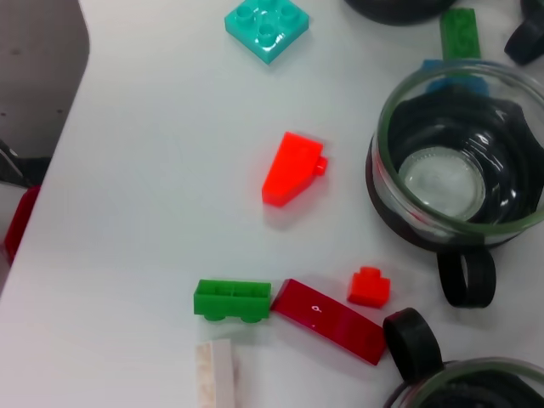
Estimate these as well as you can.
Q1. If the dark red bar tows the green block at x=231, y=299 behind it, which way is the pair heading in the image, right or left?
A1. right

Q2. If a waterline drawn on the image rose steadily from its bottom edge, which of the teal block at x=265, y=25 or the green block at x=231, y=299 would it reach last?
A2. the teal block

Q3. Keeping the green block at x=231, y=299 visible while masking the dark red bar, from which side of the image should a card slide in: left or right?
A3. right

